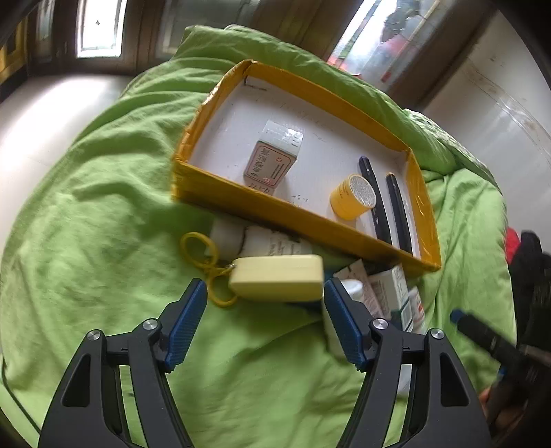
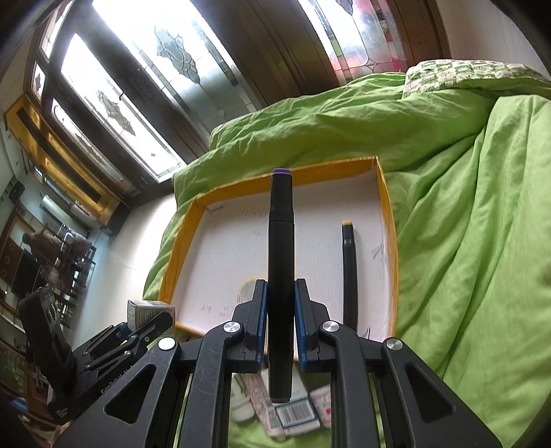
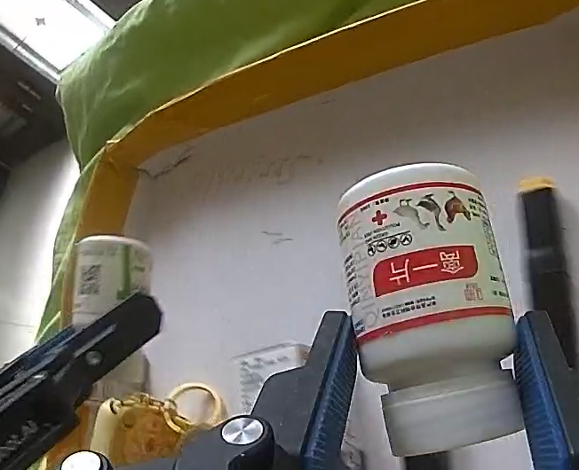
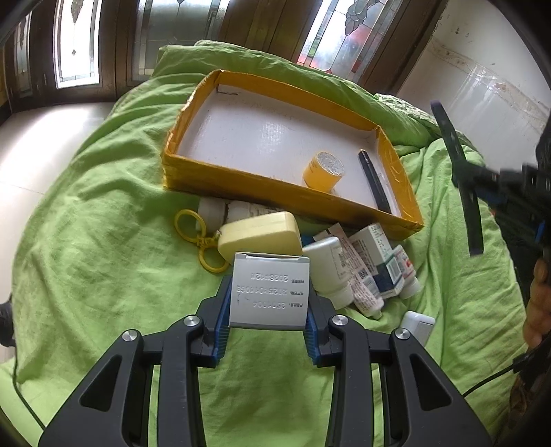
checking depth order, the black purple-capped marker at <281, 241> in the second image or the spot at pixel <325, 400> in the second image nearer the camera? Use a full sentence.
In the comparison between the black purple-capped marker at <281, 241> in the second image and the spot at pixel <325, 400> in the second image, the closer to the camera is the black purple-capped marker at <281, 241> in the second image.
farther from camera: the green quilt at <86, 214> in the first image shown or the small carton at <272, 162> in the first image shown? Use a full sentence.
Between the green quilt at <86, 214> in the first image shown and the small carton at <272, 162> in the first image shown, the more distant from the lens is the small carton.
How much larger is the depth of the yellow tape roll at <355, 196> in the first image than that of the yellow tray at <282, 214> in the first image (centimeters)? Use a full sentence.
The yellow tape roll at <355, 196> in the first image is more remote from the camera than the yellow tray at <282, 214> in the first image by 3.3 cm.
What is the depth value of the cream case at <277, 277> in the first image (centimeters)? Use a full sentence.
The range from the camera to the cream case at <277, 277> in the first image is 12.3 cm.
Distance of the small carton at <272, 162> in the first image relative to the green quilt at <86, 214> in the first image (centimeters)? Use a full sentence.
The segment joining the green quilt at <86, 214> in the first image and the small carton at <272, 162> in the first image has a length of 15.2 cm.
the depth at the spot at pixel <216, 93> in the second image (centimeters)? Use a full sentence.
The camera sees the spot at pixel <216, 93> in the second image at a depth of 93.2 cm.
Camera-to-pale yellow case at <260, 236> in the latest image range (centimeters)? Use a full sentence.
In camera coordinates, the pale yellow case at <260, 236> in the latest image has a depth of 14.6 cm.
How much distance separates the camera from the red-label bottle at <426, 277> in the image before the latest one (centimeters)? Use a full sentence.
The estimated depth of the red-label bottle at <426, 277> in the image before the latest one from the camera is 10.3 cm.
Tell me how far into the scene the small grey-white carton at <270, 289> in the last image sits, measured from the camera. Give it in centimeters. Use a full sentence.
The small grey-white carton at <270, 289> in the last image is at a depth of 8.4 cm.
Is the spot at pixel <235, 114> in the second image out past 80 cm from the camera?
Yes
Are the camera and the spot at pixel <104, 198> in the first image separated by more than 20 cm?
No
